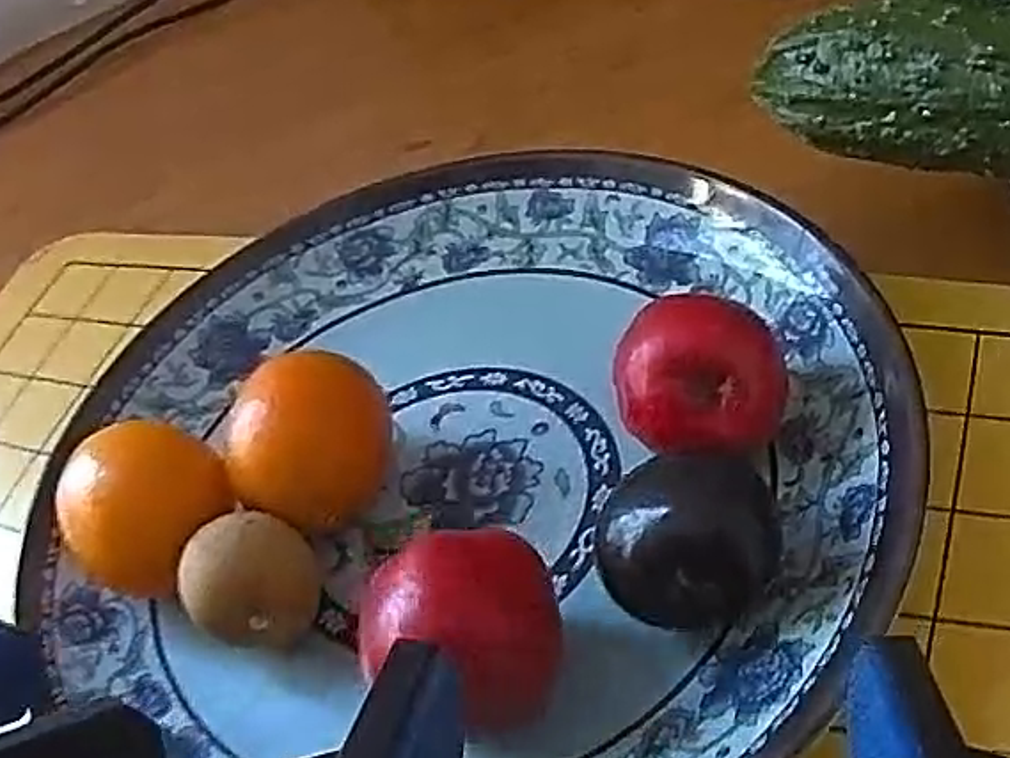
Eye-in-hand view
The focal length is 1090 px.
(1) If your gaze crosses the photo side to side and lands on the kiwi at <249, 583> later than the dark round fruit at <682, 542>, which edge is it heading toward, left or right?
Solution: left
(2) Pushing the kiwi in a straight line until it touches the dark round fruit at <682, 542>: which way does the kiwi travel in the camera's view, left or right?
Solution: right
